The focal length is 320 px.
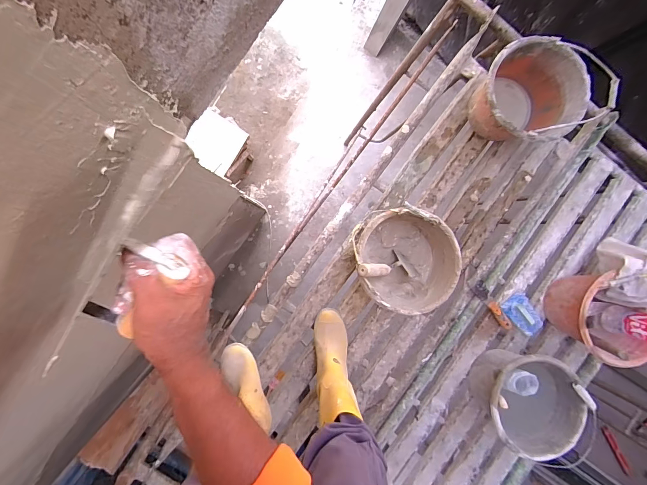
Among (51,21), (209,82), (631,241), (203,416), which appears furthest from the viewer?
(631,241)

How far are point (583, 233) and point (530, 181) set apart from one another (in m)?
0.273

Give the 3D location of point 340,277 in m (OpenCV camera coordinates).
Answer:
(0.052, 0.107, 1.018)

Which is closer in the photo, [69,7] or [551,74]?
[69,7]

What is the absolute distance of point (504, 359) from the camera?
0.978 meters

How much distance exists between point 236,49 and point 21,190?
0.257 metres

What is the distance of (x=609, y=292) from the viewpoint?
39.47 inches

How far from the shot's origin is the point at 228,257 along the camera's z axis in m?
2.637

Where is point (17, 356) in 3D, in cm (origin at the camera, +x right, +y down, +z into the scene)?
(-33.6, 12.5, 34.6)

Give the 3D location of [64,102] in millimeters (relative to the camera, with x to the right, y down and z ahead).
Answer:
(-156, -84, 186)

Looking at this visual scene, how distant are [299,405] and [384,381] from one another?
282 millimetres

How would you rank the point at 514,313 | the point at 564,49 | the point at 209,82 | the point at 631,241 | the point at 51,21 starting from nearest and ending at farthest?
the point at 51,21, the point at 209,82, the point at 564,49, the point at 514,313, the point at 631,241

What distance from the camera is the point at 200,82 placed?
0.324 metres

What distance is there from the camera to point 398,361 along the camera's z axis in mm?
1062

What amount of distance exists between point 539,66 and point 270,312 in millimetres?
1072

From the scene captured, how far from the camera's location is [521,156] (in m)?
1.115

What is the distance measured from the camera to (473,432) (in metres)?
1.105

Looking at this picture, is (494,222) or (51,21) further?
(494,222)

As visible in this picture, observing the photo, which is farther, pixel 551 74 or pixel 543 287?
pixel 543 287

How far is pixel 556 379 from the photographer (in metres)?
0.967

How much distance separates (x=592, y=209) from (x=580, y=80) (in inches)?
19.07

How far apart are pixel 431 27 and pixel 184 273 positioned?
1.388 meters

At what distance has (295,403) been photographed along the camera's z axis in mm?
1025
